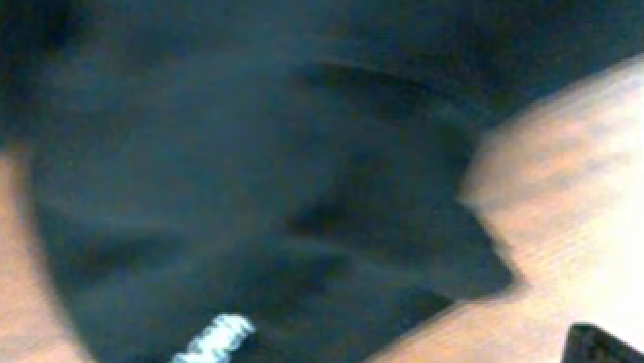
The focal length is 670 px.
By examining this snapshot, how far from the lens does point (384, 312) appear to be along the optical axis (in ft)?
0.791

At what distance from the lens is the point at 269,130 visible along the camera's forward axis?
0.225 meters

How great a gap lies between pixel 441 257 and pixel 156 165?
0.101 m

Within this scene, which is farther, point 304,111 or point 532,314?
point 532,314

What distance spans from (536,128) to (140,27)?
0.144m

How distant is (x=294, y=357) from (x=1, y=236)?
114 mm

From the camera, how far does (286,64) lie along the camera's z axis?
22.4 centimetres

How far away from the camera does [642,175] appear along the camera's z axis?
0.817 ft

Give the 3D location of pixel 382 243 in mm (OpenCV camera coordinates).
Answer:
(20, 20, 228)

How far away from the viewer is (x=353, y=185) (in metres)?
0.229

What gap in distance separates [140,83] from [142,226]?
0.160 feet

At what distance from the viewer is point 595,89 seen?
243 millimetres

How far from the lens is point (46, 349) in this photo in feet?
0.793

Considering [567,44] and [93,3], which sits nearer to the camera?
[93,3]

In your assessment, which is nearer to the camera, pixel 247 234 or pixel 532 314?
pixel 247 234

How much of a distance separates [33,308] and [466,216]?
0.159 meters

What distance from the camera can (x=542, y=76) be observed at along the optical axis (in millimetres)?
239

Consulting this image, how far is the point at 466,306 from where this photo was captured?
0.822 feet

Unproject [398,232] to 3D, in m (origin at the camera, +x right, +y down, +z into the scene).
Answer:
(0.025, 0.017, 0.229)

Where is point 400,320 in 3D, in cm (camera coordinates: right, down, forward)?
(2.8, 4.9, 24.6)

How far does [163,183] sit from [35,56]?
0.203 feet
